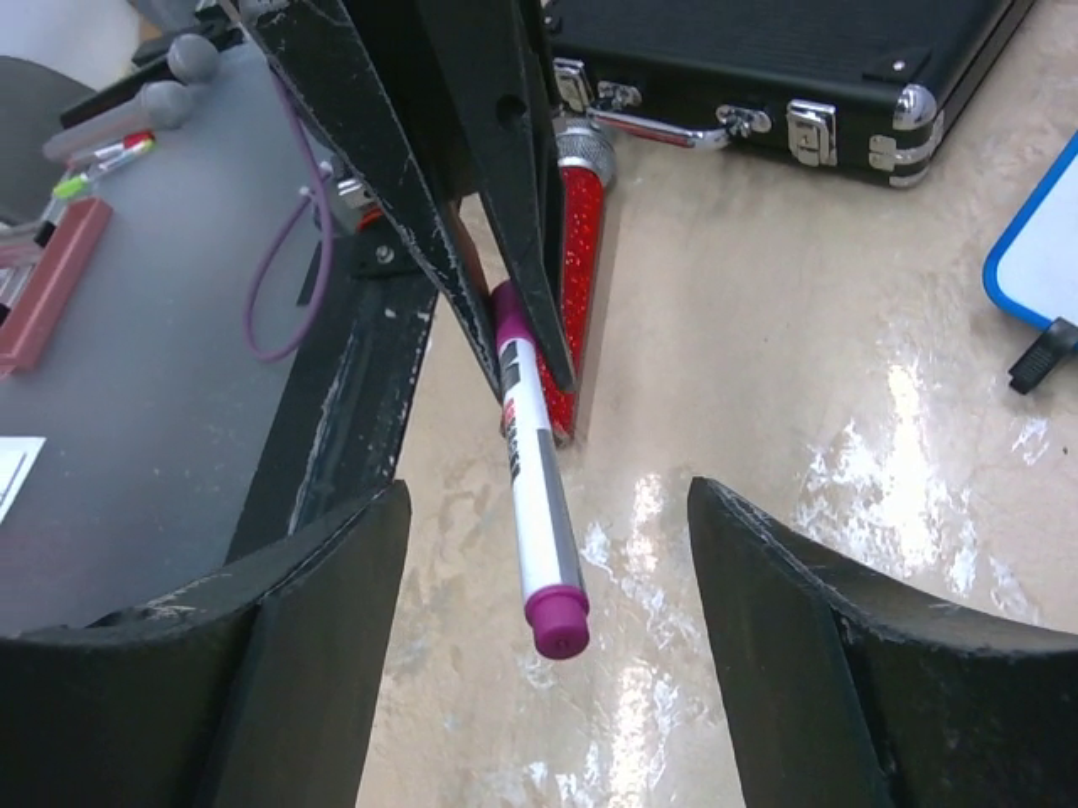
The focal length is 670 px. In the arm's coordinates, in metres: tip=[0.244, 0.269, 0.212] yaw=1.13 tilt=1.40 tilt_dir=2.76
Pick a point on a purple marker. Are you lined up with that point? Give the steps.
Purple marker: pixel (551, 581)
Spot straight below the gripper: (546, 493)
Error right in the picture ≈ 0.011 m
Error up in the picture ≈ -0.027 m
Picture right, in the arm's axes = (cos(yaw), sin(yaw)) = (cos(1.13), sin(1.13)) = (0.427, 0.904)
Picture up, in the arm's axes = (-sin(yaw), cos(yaw)) = (-0.904, 0.427)
Move = error right × picture right + error up × picture up = 0.011 × (0.427, 0.904) + (-0.027) × (-0.904, 0.427) = (0.029, -0.002) m
Target = tip + move = (0.244, 0.269) + (0.029, -0.002) = (0.273, 0.267) m
Distance to move = √(0.029² + (-0.002)²) = 0.029 m
Lined up (within 0.02 m)? 0.029 ≥ 0.02, so no
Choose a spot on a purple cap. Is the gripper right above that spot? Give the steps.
Purple cap: pixel (556, 613)
Spot straight below the gripper: (546, 493)
Error right in the picture ≈ 0.012 m
Error up in the picture ≈ -0.033 m
Picture right, in the arm's axes = (cos(yaw), sin(yaw)) = (cos(1.13), sin(1.13)) = (0.427, 0.904)
Picture up, in the arm's axes = (-sin(yaw), cos(yaw)) = (-0.904, 0.427)
Move = error right × picture right + error up × picture up = 0.012 × (0.427, 0.904) + (-0.033) × (-0.904, 0.427) = (0.035, -0.003) m
Target = tip + move = (0.244, 0.269) + (0.035, -0.003) = (0.279, 0.266) m
Distance to move = √(0.035² + (-0.003)²) = 0.035 m
Lined up (within 0.02 m)? 0.035 ≥ 0.02, so no
